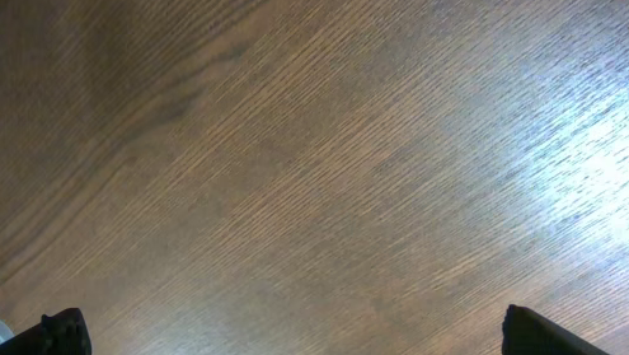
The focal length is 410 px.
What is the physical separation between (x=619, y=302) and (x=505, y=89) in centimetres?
15.6

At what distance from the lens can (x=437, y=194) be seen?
0.809ft

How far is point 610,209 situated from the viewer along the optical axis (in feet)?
0.806

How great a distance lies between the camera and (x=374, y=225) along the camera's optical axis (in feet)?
0.835

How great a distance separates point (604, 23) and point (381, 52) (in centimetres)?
10.9

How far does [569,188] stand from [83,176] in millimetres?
291

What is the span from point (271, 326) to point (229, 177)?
110 mm

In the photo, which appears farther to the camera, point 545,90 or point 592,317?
point 592,317

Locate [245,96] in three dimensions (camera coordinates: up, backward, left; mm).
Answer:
(46, -231, 39)

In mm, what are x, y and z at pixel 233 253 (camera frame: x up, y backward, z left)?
(-50, -264, 53)

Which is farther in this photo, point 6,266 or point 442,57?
point 6,266

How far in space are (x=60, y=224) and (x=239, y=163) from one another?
5.20 inches

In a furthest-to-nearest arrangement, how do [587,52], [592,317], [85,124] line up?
[592,317] > [85,124] > [587,52]

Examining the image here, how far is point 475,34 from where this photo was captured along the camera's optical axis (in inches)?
8.56

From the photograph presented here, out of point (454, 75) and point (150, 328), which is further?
point (150, 328)

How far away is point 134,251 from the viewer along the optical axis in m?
0.267

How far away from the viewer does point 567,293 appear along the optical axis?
0.869 feet

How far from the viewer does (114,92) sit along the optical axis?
0.764 ft

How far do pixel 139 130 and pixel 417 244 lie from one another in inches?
7.18

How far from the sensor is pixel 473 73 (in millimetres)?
224

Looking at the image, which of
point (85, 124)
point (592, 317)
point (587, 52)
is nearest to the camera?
point (587, 52)

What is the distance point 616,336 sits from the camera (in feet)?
0.898

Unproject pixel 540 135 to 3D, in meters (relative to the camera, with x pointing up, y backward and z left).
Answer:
(0.023, -0.233, -0.123)
